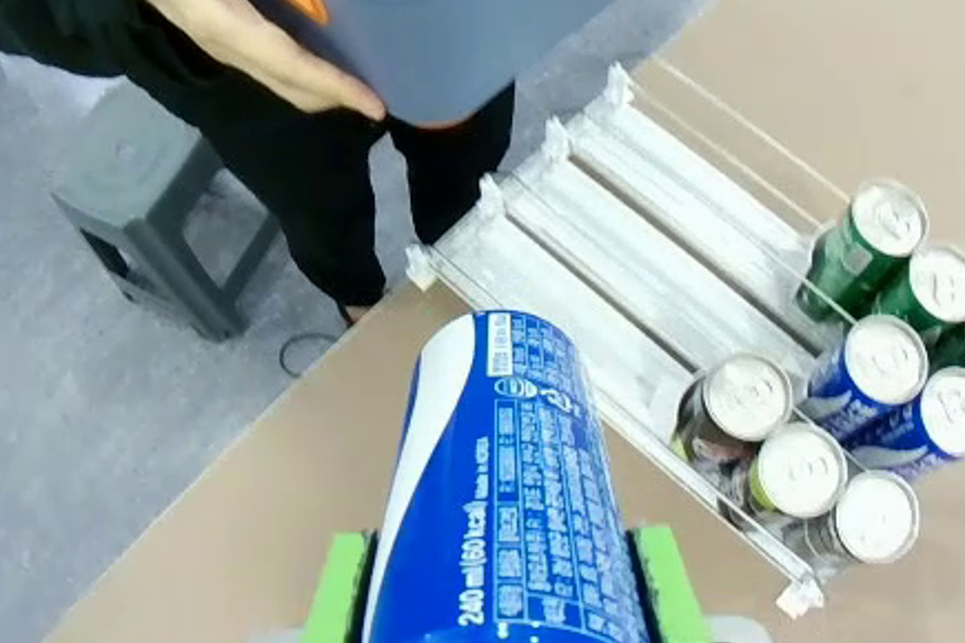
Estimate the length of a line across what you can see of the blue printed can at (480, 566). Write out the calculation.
Actual size ≈ 4.2 cm
Opposite edges: (375, 562), (632, 574)
Size in the image = √((632 - 375)² + (574 - 562)²) = 257 px
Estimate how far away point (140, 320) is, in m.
1.566
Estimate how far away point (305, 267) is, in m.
1.111
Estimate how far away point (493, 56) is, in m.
0.353
